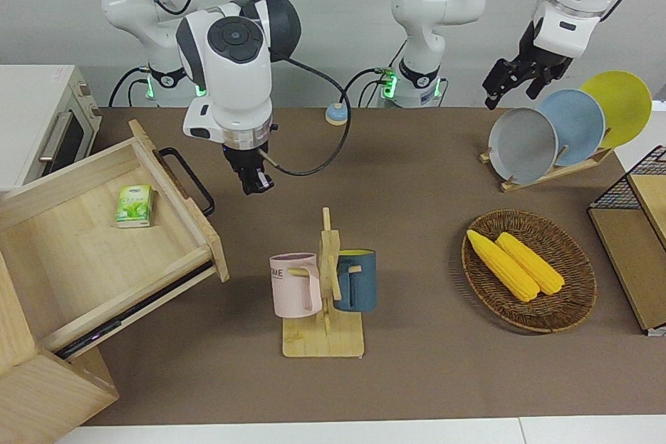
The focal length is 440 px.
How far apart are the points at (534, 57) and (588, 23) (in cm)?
8.7
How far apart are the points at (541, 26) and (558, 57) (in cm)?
8.7
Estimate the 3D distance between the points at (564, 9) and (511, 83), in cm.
14.7
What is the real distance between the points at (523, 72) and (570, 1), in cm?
13.9
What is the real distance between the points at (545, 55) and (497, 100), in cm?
10.9
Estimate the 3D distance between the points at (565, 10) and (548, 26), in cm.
3.1
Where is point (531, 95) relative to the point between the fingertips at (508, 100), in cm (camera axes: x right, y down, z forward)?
4.3, -1.0, 0.5
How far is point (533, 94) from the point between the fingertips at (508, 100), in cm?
4.6
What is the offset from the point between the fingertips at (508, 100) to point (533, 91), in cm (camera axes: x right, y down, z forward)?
4.4, -1.6, -0.4
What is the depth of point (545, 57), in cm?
67.4
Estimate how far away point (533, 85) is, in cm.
79.6
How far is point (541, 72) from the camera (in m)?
0.735
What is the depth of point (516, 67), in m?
0.710
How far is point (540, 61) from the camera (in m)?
0.681
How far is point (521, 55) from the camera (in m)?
0.699
